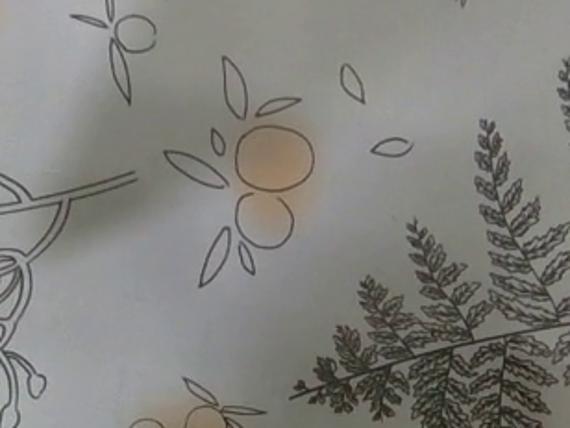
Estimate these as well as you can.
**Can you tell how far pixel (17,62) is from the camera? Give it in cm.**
11.1

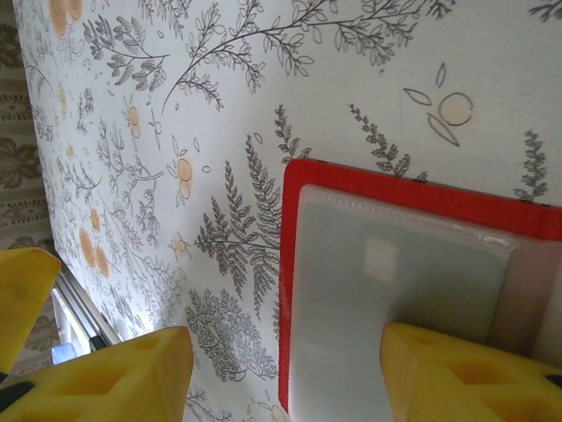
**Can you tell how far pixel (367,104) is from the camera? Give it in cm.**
9.2

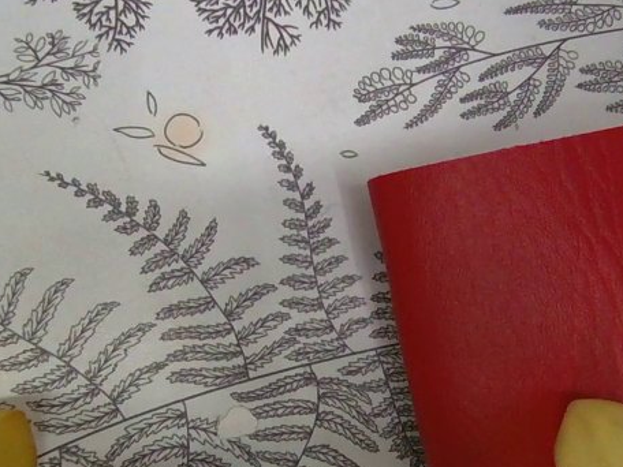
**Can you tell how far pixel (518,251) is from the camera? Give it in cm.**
9.7

